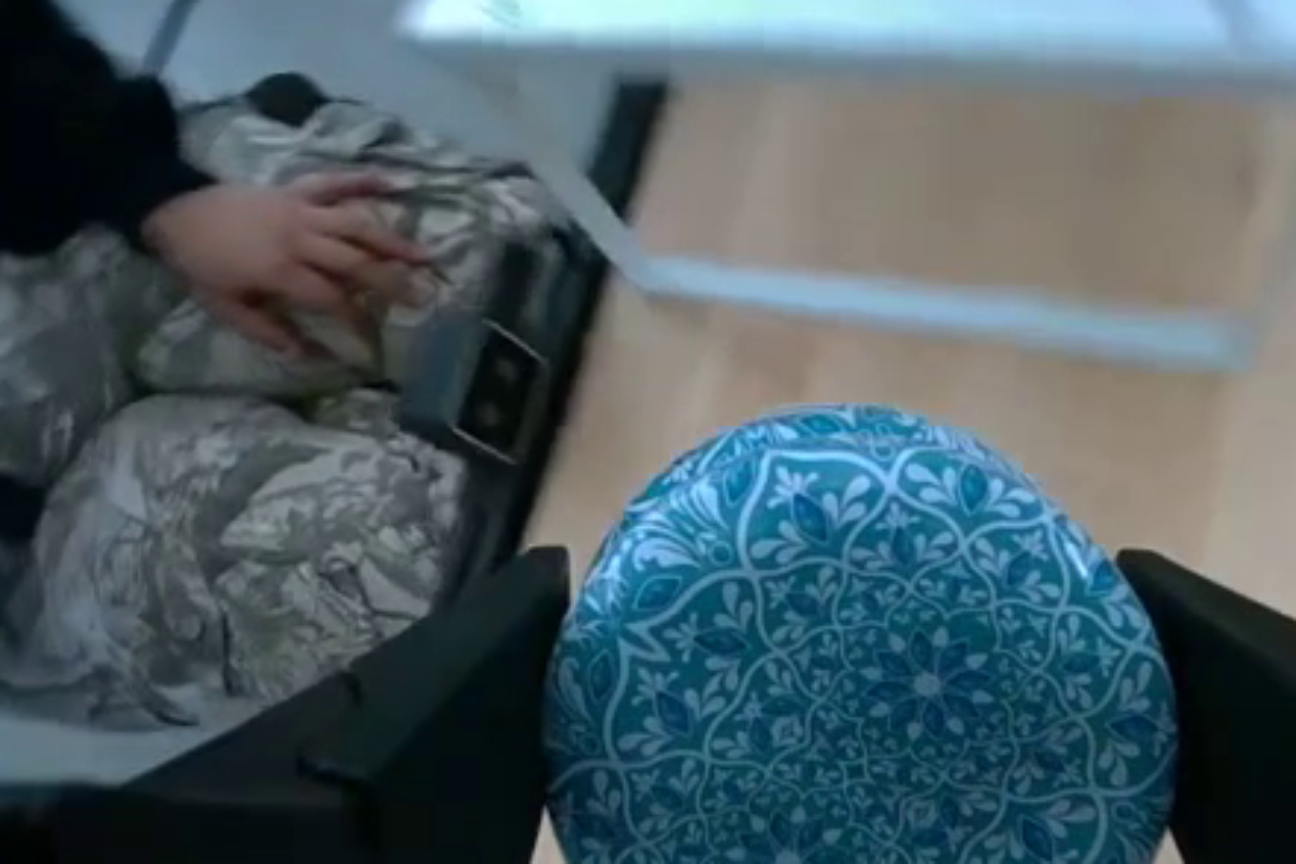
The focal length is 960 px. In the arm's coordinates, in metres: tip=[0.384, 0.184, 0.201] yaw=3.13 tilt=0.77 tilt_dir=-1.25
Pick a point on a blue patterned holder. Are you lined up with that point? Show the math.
Blue patterned holder: pixel (859, 686)
Where the gripper would land if lowered vertically: (852, 596)
Gap right in the picture ≈ 0.005 m
Gap up in the picture ≈ -0.012 m
Picture right, in the arm's axes = (cos(yaw), sin(yaw)) = (cos(3.13), sin(3.13)) = (-1.000, 0.012)
Picture up, in the arm's axes = (-sin(yaw), cos(yaw)) = (-0.012, -1.000)
Move = gap right × picture right + gap up × picture up = 0.005 × (-1.000, 0.012) + (-0.012) × (-0.012, -1.000) = (-0.005, 0.012) m
Goal = tip + move = (0.384, 0.184) + (-0.005, 0.012) = (0.379, 0.196) m
Length of the move = √((-0.005)² + 0.012²) = 0.013 m
Lined up (within 0.02 m)? 0.013 < 0.02, so yes
